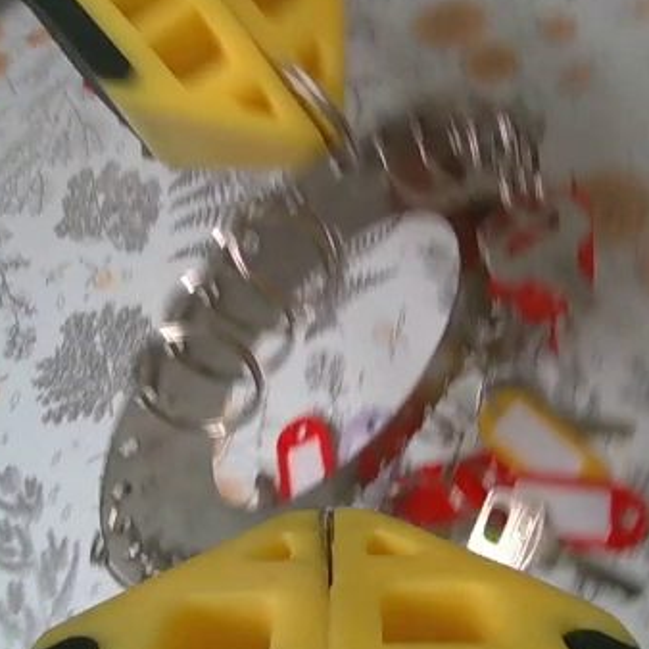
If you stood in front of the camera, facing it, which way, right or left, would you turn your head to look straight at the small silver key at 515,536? Left.
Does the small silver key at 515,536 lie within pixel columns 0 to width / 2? No.
